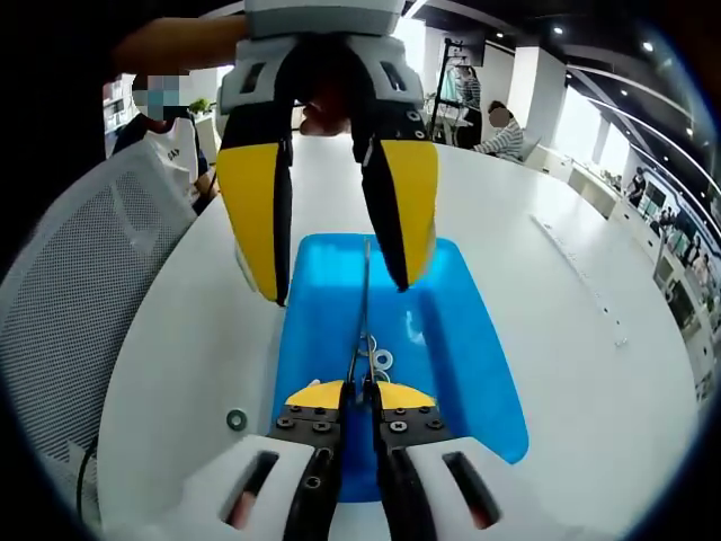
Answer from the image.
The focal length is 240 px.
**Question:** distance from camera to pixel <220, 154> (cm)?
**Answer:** 5.8

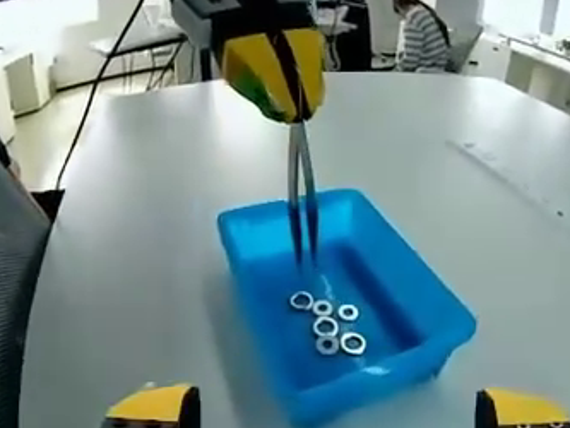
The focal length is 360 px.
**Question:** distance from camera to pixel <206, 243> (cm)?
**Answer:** 33.0

